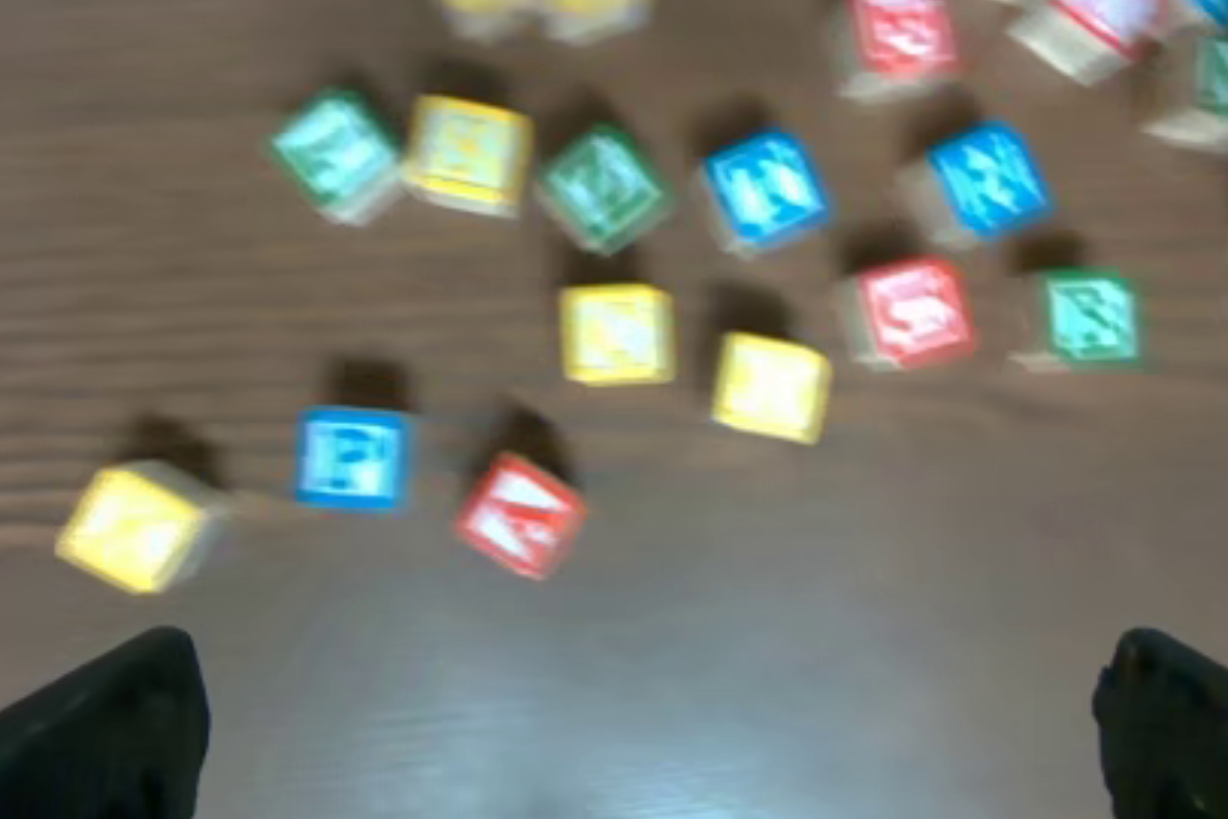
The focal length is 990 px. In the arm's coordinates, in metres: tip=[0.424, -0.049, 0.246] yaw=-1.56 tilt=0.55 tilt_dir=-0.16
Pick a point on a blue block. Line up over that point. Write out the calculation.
Blue block: pixel (355, 442)
Spot straight below the gripper: (567, 502)
Offset right in the image ≈ -0.067 m
Offset up in the image ≈ 0.019 m
Image right, in the arm's axes = (cos(yaw), sin(yaw)) = (cos(-1.56), sin(-1.56)) = (0.011, -1.000)
Image up, in the arm's axes = (-sin(yaw), cos(yaw)) = (1.000, 0.011)
Move = offset right * image right + offset up * image up = -0.067 * (0.011, -1.000) + 0.019 * (1.000, 0.011) = (0.018, 0.067) m
Target = tip + move = (0.424, -0.049) + (0.018, 0.067) = (0.442, 0.018) m
Distance to move = sqrt(0.018^2 + 0.067^2) = 0.069 m
Lined up before moving (within 0.02 m)? 0.069 >= 0.02, so no
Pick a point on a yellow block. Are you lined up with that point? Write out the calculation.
Yellow block: pixel (618, 336)
Spot straight below the gripper: (567, 502)
Offset right in the image ≈ 0.017 m
Offset up in the image ≈ 0.054 m
Image right, in the arm's axes = (cos(yaw), sin(yaw)) = (cos(-1.56), sin(-1.56)) = (0.011, -1.000)
Image up, in the arm's axes = (-sin(yaw), cos(yaw)) = (1.000, 0.011)
Move = offset right * image right + offset up * image up = 0.017 * (0.011, -1.000) + 0.054 * (1.000, 0.011) = (0.054, -0.016) m
Target = tip + move = (0.424, -0.049) + (0.054, -0.016) = (0.478, -0.065) m
Distance to move = sqrt(0.054^2 + (-0.016)^2) = 0.056 m
Lined up (within 0.02 m)? 0.056 >= 0.02, so no
